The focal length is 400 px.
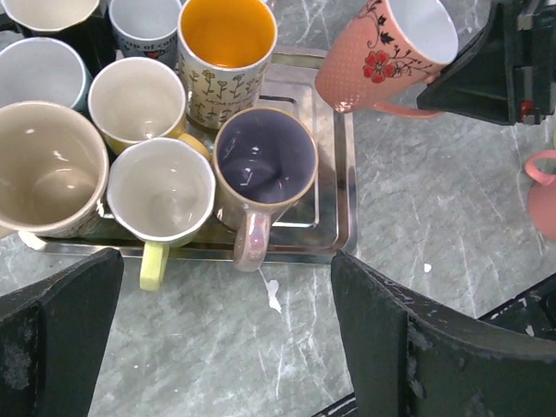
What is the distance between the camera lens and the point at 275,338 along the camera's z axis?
40.1 centimetres

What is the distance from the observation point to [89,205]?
0.863 ft

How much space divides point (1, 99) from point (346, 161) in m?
0.341

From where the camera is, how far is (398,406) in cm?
8.7

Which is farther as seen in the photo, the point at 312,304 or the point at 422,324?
the point at 312,304

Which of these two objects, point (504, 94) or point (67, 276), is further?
point (504, 94)

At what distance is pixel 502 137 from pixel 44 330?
561mm

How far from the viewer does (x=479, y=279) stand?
1.526ft

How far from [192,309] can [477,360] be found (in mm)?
359

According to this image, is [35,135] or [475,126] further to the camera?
[475,126]

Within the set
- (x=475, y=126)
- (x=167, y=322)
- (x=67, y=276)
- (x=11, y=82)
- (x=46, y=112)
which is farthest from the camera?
(x=475, y=126)

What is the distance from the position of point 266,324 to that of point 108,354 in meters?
0.156

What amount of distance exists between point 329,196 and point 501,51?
21.4 cm

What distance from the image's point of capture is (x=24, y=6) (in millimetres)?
315

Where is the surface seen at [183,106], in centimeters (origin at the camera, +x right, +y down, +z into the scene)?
(-8.0, -8.6, 32.9)

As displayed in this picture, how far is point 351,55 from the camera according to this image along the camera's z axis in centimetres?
33.1

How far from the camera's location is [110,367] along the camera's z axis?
36.1 centimetres

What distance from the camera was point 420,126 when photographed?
0.501 m

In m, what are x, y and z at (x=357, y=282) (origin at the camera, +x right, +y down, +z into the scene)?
(0.023, 0.021, 0.117)

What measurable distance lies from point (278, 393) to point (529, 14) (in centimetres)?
35.9

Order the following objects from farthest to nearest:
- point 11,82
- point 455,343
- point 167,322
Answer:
point 167,322
point 11,82
point 455,343

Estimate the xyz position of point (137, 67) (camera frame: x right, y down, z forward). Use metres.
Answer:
(-0.122, -0.122, 0.333)

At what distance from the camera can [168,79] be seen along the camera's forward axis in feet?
1.113
